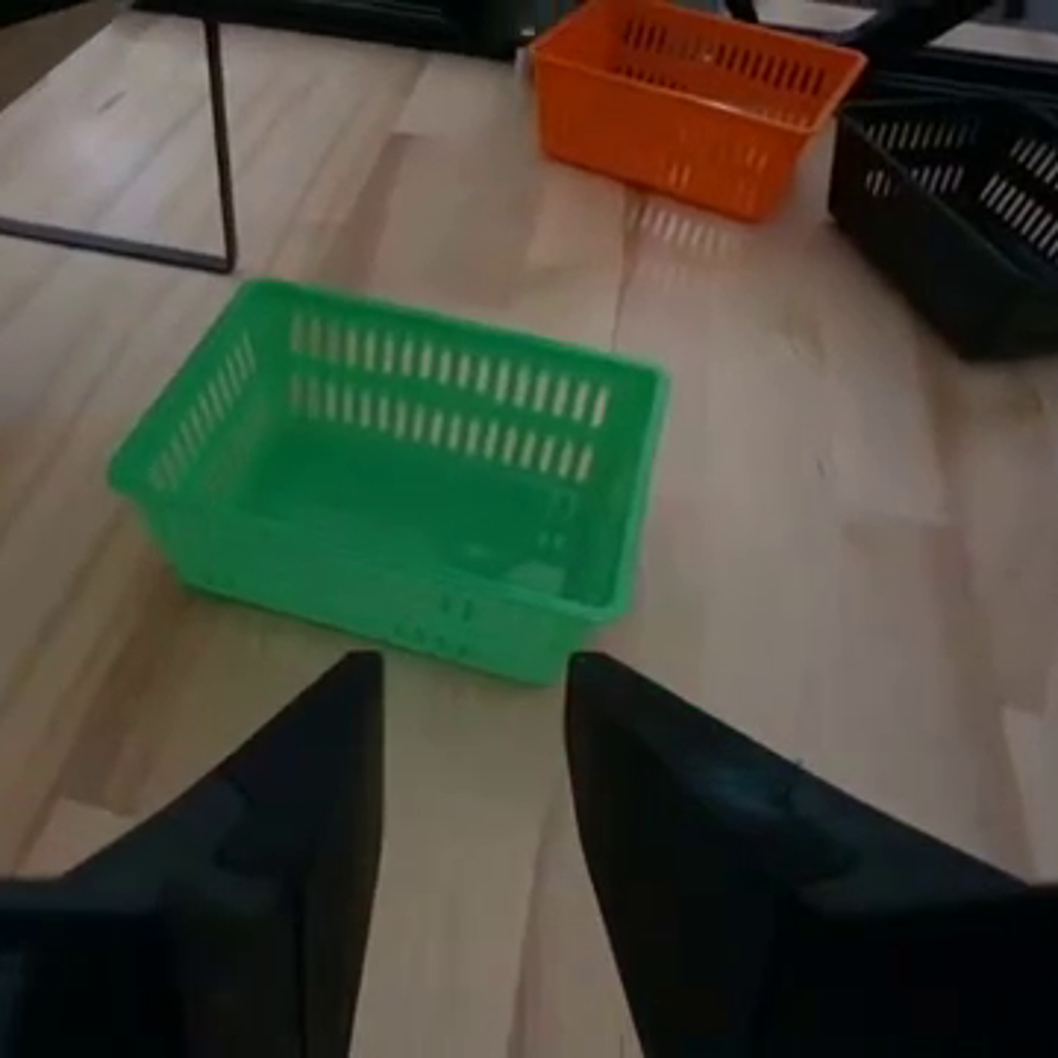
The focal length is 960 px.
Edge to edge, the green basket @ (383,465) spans 0.16 m.
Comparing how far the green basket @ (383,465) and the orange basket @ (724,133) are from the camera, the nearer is the green basket.
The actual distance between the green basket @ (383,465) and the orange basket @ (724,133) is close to 0.26 m.
